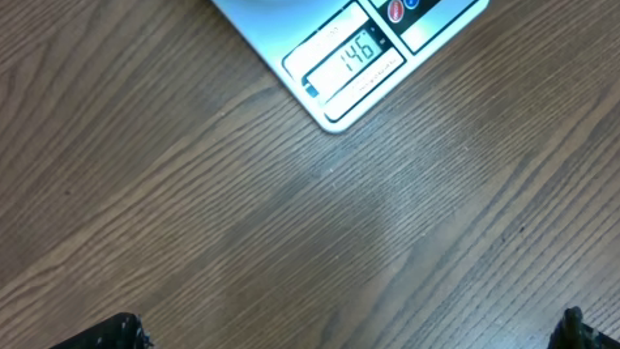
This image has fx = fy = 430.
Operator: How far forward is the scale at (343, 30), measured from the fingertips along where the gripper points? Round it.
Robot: Approximately 23 cm.
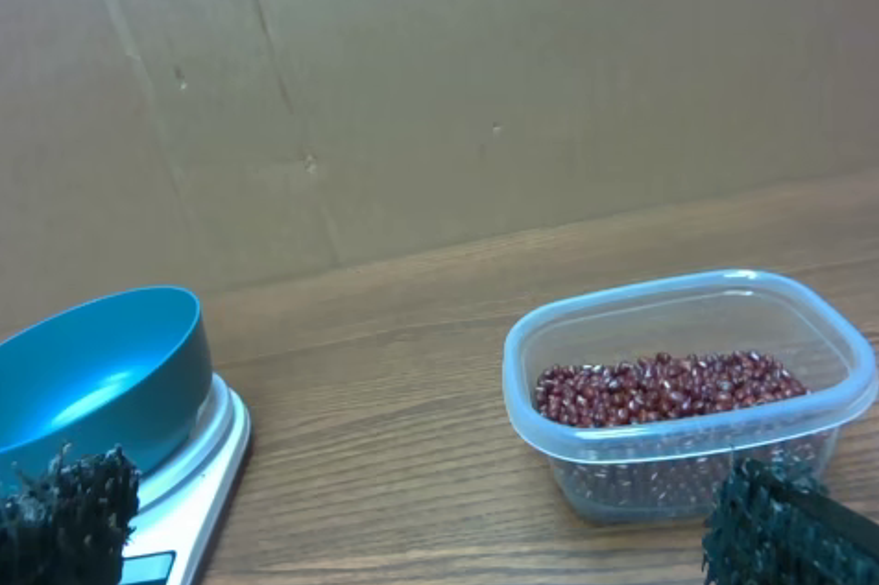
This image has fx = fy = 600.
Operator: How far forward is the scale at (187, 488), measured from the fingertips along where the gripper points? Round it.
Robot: Approximately 19 cm.
